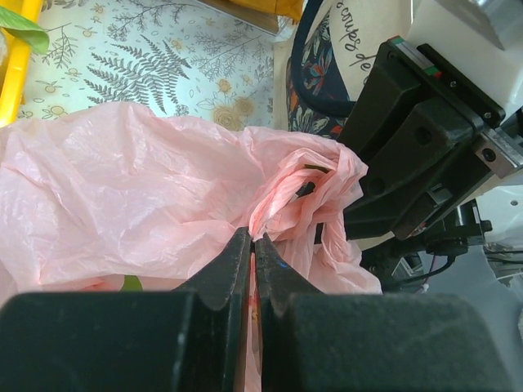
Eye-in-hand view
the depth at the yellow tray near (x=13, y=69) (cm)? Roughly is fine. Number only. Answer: 25
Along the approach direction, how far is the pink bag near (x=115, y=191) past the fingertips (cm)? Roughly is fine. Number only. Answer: 4
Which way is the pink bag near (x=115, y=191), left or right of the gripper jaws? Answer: left
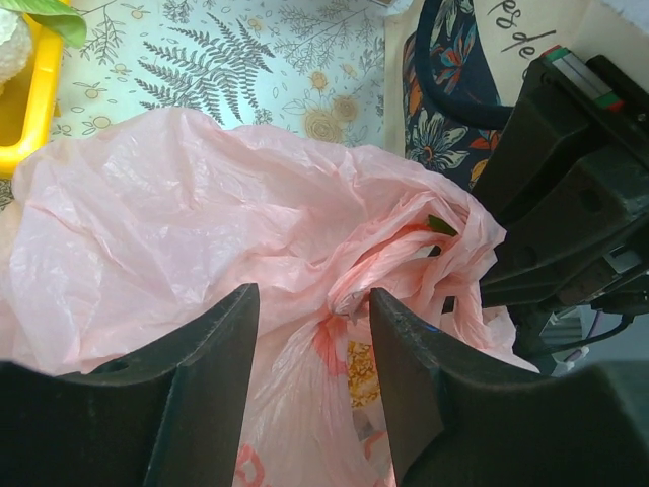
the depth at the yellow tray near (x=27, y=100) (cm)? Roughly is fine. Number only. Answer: 24
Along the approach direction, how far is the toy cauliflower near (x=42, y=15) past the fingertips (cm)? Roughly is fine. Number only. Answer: 17
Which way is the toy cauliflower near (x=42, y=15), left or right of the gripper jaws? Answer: left
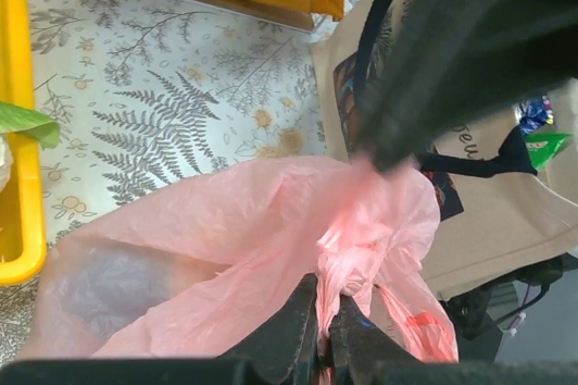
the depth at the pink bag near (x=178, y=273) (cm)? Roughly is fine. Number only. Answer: 28
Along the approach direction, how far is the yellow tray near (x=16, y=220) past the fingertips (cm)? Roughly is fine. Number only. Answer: 9
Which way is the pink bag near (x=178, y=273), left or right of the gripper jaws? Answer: left
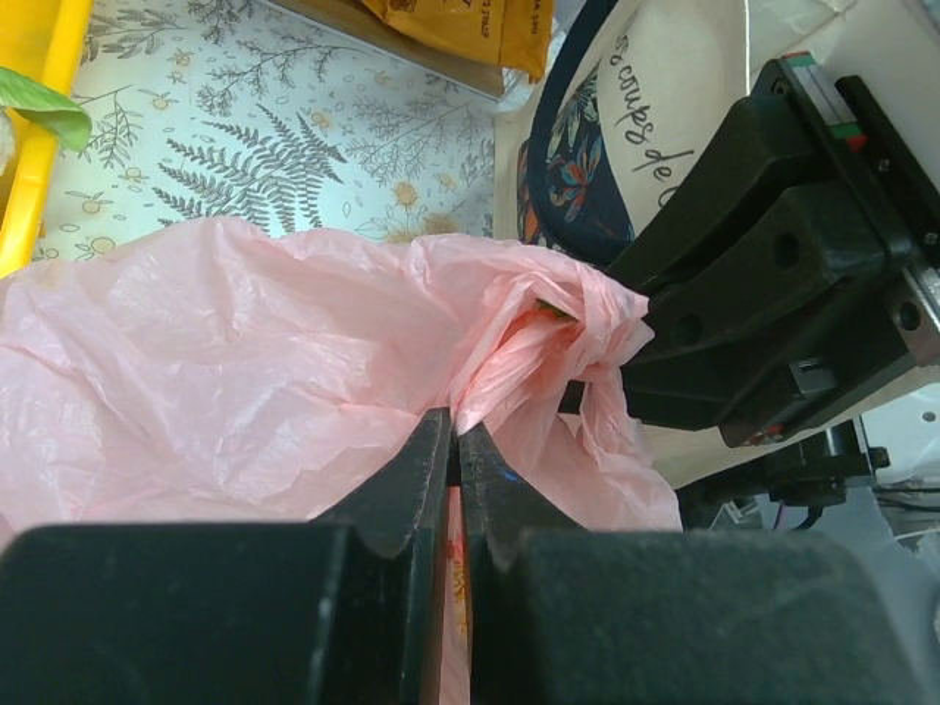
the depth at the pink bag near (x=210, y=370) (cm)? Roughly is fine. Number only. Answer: 21
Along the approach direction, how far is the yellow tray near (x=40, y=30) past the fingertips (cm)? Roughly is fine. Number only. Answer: 27
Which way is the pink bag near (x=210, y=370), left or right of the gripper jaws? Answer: left
